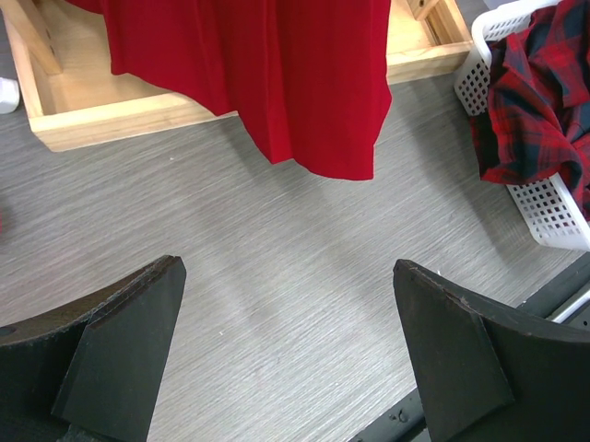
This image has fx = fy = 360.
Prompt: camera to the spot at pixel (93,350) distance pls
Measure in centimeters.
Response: About 8.2 cm from the camera.

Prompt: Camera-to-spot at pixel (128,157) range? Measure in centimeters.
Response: 41.9 cm or so.

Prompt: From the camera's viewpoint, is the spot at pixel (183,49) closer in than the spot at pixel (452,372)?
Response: no

